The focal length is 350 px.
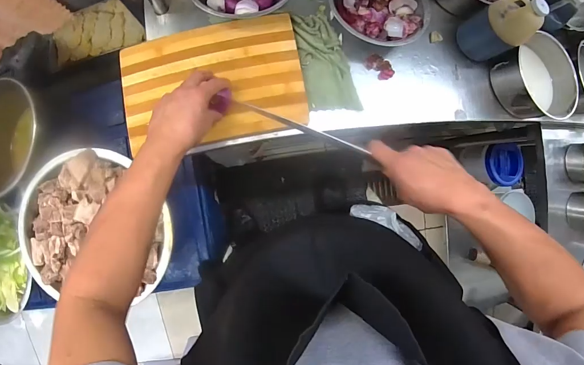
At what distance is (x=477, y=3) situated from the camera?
548mm

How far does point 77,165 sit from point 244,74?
0.372 meters

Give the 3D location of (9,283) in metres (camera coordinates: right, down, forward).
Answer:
(-0.761, 0.227, 0.686)

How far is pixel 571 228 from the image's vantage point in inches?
30.32

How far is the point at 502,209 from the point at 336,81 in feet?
1.160

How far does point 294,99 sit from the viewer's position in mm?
561

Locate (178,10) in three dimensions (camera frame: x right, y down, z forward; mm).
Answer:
(-202, -327, 570)

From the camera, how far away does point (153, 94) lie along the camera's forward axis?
0.549 m

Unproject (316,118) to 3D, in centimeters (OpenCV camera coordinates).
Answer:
(4.1, -10.8, 58.0)

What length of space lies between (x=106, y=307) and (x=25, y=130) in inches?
29.75

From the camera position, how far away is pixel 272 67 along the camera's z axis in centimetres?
55.7

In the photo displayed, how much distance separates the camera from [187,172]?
2.797ft

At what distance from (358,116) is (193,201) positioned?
1.514ft

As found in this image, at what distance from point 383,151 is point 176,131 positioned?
26.0 cm

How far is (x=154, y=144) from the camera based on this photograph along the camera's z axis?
0.416 m

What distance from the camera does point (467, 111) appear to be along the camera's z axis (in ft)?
2.041

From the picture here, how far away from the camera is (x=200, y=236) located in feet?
2.729
